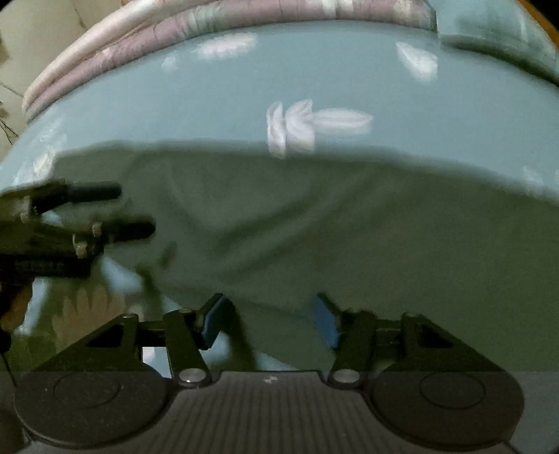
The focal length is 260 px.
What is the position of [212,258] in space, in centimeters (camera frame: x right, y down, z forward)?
(-4.5, 1.4, 19.5)

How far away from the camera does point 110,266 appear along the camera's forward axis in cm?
21.7

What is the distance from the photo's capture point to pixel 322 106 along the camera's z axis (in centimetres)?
27.9

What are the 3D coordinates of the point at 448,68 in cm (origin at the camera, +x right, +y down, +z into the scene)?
(31.9, -30.8, 31.1)

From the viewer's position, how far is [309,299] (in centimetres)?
16.6

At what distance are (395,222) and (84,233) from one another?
0.698 ft

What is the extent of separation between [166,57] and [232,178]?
616mm

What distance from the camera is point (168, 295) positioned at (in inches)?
7.54

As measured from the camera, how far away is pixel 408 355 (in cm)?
6.2

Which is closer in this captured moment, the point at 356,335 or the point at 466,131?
the point at 356,335

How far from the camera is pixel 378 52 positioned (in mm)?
360

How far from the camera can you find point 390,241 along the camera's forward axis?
175 mm

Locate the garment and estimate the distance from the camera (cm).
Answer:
(314, 227), 19.1 cm

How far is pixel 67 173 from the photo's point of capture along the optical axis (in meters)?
0.32

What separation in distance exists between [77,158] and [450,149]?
53.0 cm

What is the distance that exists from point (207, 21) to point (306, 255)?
0.72 metres

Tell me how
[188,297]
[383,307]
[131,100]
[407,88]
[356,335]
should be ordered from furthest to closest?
[131,100] → [407,88] → [188,297] → [383,307] → [356,335]

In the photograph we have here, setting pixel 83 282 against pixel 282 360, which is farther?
pixel 83 282
